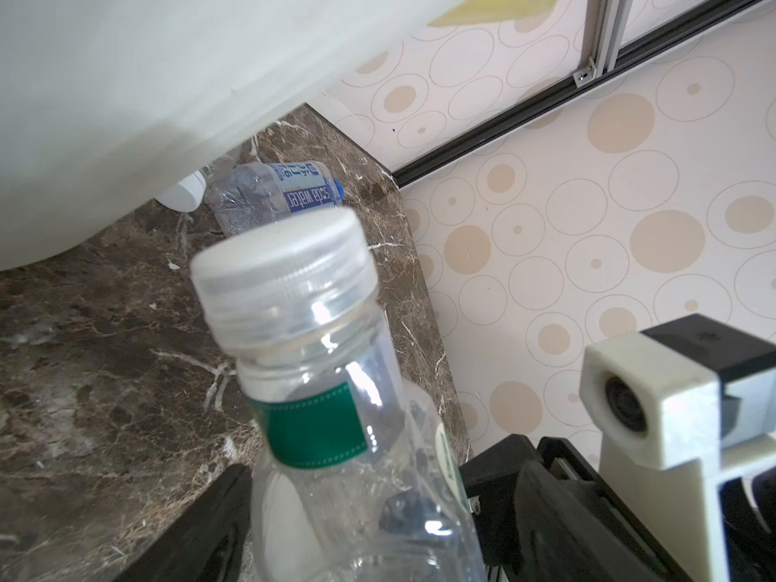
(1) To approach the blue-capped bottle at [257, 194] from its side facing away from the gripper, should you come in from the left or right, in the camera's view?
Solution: Left
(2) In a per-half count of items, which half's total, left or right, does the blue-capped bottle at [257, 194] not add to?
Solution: Right
